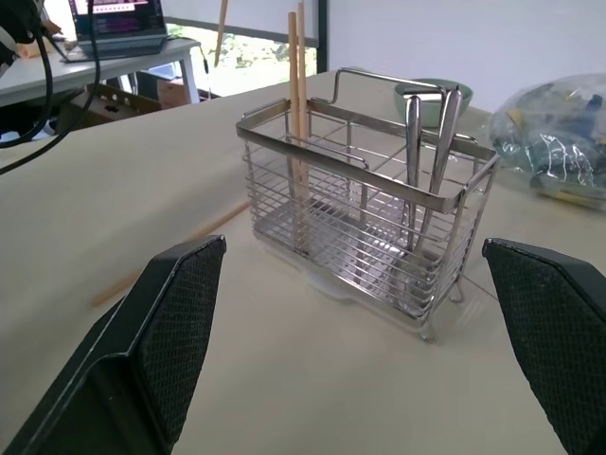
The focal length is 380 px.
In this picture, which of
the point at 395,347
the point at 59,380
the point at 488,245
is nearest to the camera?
the point at 59,380

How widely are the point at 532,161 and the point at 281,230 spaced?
0.319 meters

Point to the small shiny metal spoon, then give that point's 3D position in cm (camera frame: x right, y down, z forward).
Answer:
(413, 161), at (8.7, -5.0, 28.2)

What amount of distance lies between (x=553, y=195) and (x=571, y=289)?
0.465 metres

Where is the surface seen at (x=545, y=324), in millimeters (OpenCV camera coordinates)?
(51, 20, 76)

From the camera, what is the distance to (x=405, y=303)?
12.17 inches

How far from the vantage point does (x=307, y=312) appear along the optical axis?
332 mm

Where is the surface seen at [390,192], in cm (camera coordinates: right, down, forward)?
(6.1, -2.3, 24.4)

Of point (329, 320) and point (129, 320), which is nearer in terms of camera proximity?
point (129, 320)

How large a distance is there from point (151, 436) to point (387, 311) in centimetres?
28.0

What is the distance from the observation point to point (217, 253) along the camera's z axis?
0.324ft

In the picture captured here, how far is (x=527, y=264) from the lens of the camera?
3.27 inches

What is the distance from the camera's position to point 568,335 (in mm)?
69

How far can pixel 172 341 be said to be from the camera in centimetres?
6.8

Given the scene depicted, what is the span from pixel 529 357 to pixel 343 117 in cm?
28.1

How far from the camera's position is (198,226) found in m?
0.438

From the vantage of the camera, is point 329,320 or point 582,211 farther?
point 582,211

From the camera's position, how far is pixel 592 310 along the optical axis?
65 millimetres
